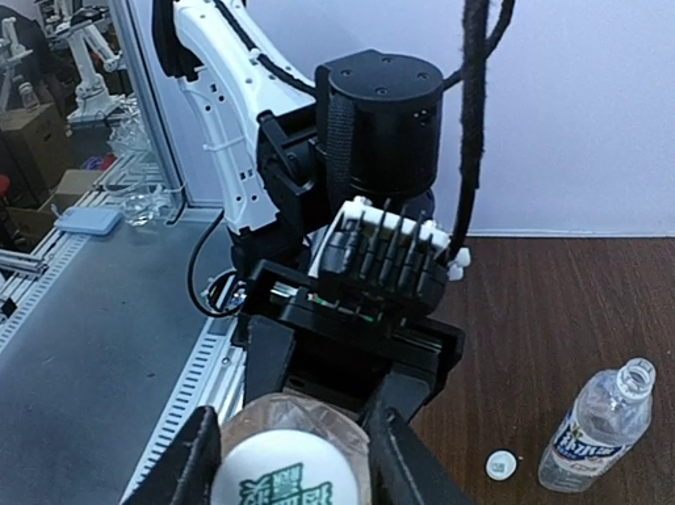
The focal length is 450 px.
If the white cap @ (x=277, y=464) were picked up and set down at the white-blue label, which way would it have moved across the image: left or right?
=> right
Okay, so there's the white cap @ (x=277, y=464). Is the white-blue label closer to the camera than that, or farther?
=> farther
